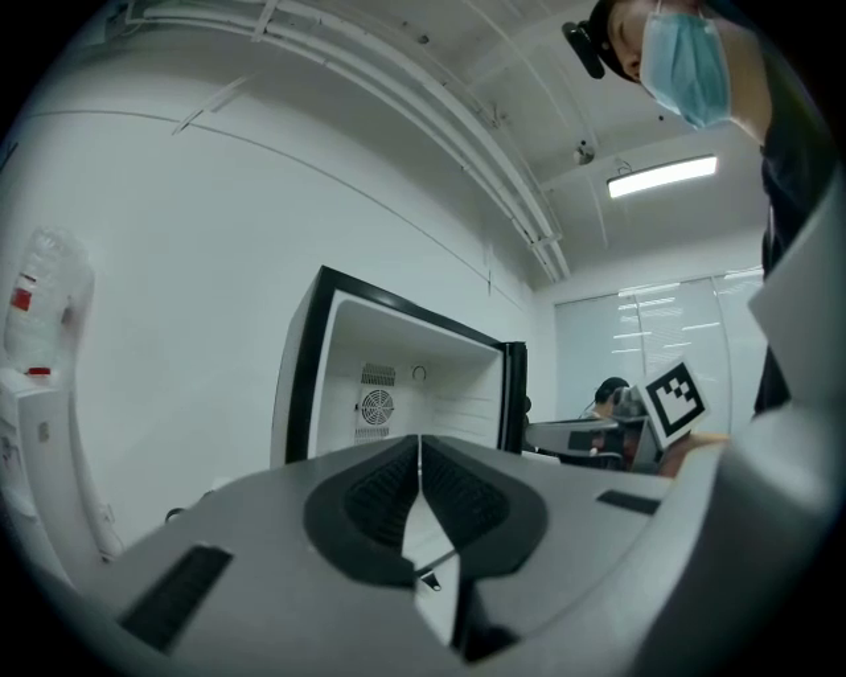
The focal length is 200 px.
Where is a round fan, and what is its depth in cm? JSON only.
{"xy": [377, 407], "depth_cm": 42.8}
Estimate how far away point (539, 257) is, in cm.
214.4
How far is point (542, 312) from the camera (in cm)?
262.8
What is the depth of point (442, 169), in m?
1.556
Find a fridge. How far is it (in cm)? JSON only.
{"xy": [374, 368], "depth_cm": 45.3}
